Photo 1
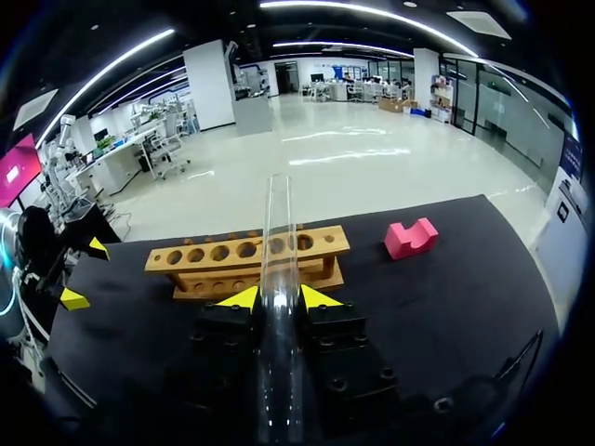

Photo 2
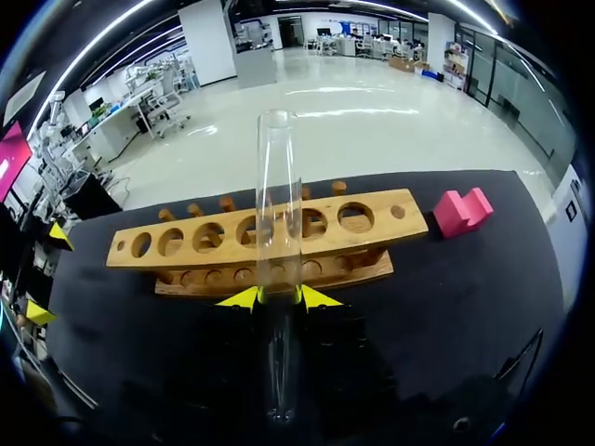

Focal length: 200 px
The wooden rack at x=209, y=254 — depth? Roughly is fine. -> Approximately 11 cm
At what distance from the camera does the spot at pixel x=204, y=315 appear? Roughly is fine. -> Approximately 7 cm
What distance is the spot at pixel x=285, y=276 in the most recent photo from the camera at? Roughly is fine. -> Approximately 9 cm
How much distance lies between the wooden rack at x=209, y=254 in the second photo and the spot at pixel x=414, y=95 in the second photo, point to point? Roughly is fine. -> Approximately 396 cm
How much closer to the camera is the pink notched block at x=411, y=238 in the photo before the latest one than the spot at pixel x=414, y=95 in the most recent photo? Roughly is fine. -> 219 cm
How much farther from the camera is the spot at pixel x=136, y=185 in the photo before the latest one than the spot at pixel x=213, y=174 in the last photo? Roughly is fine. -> 102 cm
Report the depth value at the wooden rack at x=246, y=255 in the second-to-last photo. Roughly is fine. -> Approximately 21 cm
